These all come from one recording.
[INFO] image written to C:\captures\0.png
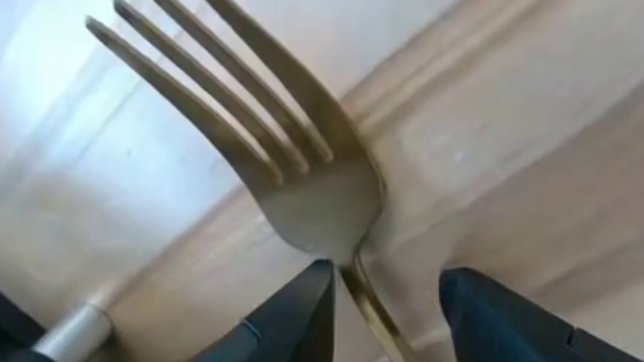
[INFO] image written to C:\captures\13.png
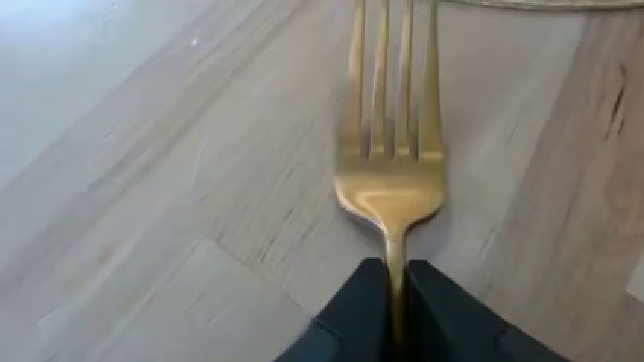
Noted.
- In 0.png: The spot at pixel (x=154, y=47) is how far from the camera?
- It's about 10.9 cm away.
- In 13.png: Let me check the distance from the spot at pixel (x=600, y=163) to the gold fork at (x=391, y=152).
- Just about 5.8 cm.
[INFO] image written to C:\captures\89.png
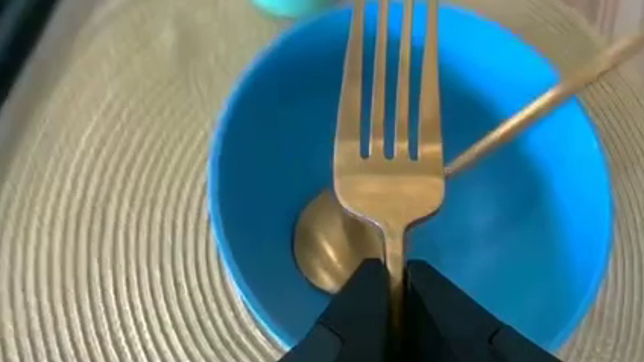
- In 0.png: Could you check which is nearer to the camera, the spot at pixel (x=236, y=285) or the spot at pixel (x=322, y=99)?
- That's the spot at pixel (x=322, y=99).
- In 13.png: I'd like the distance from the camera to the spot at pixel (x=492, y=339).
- Looks like 6.8 cm.
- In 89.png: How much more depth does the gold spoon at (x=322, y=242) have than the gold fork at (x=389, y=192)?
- Approximately 10.6 cm.
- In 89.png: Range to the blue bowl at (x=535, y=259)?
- It's 20.4 cm away.
